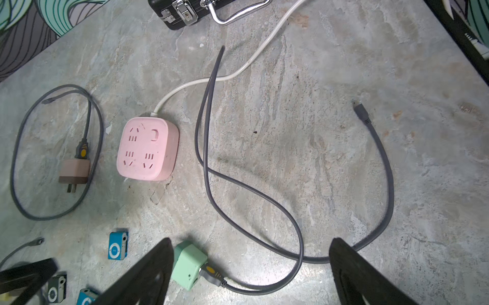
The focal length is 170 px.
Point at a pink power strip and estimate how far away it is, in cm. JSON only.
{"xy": [146, 155], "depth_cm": 28.4}
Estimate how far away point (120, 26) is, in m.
0.403
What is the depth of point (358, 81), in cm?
24.5
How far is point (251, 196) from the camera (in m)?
0.257
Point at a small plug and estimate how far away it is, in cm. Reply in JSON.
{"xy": [213, 275], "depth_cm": 23.7}
